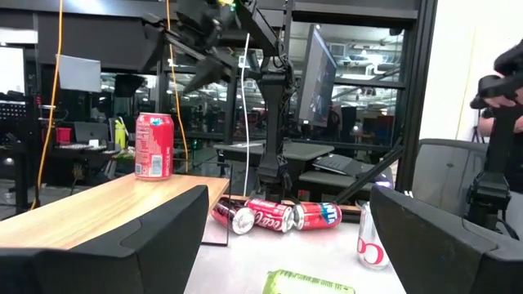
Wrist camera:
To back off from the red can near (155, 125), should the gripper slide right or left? right
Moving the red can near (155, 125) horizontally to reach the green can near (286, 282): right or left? right
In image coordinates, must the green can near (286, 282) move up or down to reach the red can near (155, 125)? up
